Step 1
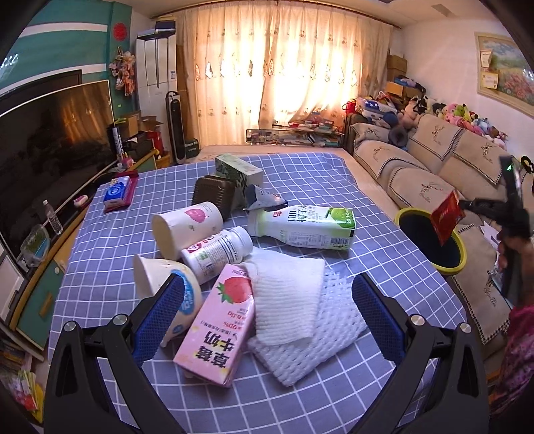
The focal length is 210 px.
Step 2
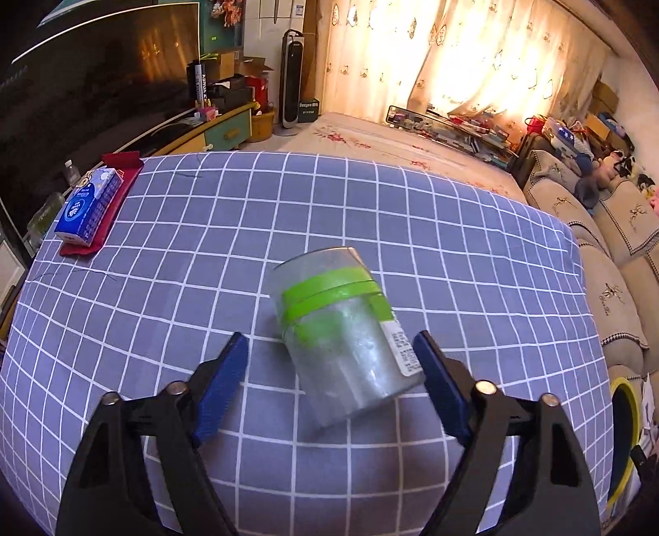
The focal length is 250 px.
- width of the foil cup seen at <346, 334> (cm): 4.4
